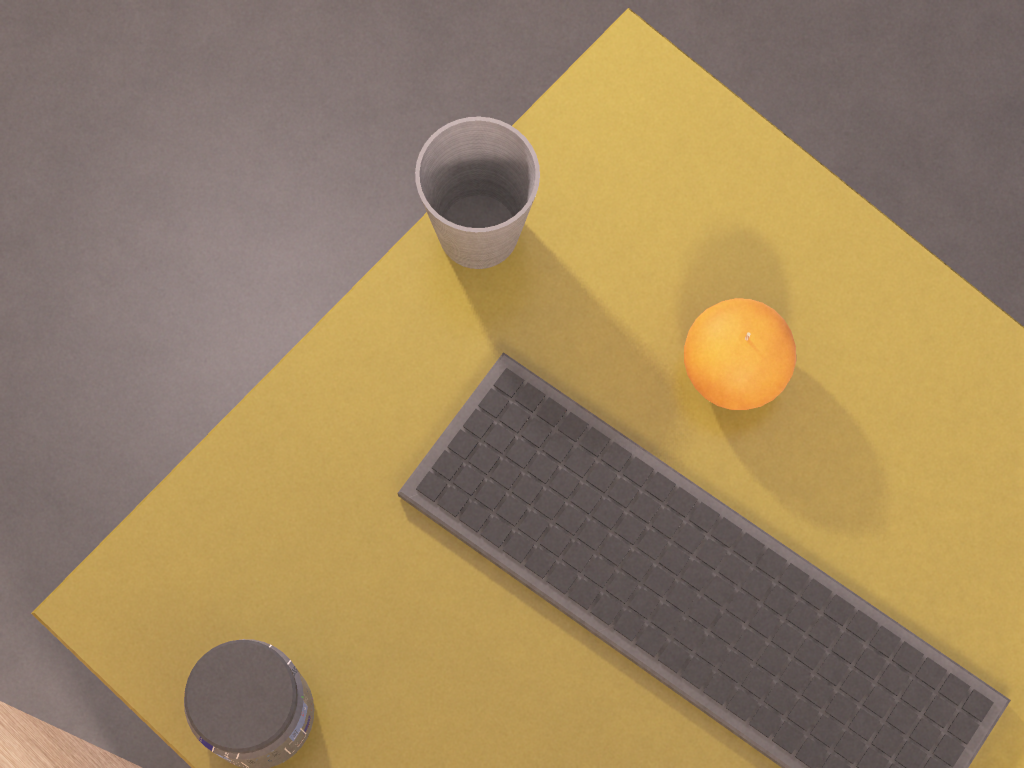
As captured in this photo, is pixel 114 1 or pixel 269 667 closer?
pixel 269 667

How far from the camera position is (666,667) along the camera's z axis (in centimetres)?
128.7

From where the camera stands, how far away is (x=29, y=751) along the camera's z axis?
1.304 metres

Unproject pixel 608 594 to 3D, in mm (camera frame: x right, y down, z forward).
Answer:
(68, 148, 1301)

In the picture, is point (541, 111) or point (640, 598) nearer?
point (640, 598)

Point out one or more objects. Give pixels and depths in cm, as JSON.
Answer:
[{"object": "cup", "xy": [477, 188], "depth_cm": 138.7}]

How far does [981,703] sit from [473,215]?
509mm

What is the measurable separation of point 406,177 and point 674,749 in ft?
3.658

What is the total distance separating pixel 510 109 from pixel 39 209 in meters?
0.584

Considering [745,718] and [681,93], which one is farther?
[681,93]

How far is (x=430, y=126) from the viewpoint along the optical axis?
7.444 ft

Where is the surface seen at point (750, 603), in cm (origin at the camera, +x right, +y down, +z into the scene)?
(16.7, 15.4, 129.8)

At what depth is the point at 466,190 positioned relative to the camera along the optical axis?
138.7cm

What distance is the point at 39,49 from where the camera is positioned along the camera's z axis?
90.24 inches

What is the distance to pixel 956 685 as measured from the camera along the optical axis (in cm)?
128.3

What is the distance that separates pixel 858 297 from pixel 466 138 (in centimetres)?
31.8

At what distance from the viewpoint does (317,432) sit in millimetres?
1347

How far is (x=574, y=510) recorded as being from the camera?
51.78 inches
